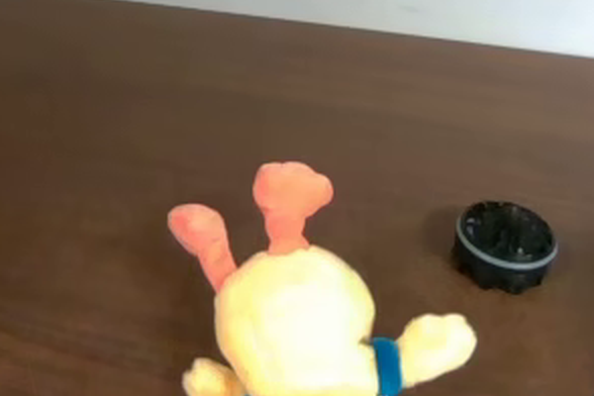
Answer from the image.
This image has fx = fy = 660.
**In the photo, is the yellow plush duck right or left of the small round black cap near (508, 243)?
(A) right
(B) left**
B

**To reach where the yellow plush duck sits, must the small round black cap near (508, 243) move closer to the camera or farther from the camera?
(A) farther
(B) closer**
B

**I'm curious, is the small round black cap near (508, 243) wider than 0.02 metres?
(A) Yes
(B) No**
A

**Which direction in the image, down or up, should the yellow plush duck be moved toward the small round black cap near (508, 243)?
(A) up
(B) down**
A

